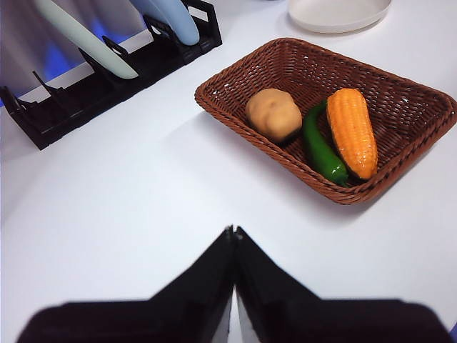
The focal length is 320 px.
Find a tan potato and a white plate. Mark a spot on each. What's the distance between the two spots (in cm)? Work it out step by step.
Tan potato: pixel (273, 114), depth ≈ 39.6 cm
White plate: pixel (319, 16), depth ≈ 65.9 cm
Gap in the image plane ≈ 27.5 cm
Depth gap = 65.9 - 39.6 = 26.3 cm
Total distance = √(gap in the image plane² + depth gap²) = √(27.5² + 26.3²) = 38.1 cm
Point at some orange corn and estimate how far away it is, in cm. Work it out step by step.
Pixel: (348, 117)
Edges: (333, 139), (372, 129)
Span in the image = √((372 - 333)² + (139 - 129)²) = 40 px
Real span ≈ 4.4 cm
Depth = focal length · real span / span in the image = 320 · 4.4 / 40 = 35.2 cm
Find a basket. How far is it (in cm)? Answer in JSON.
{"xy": [411, 114], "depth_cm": 39.6}
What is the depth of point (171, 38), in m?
0.61
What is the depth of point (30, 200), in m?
0.48
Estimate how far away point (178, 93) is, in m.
0.58
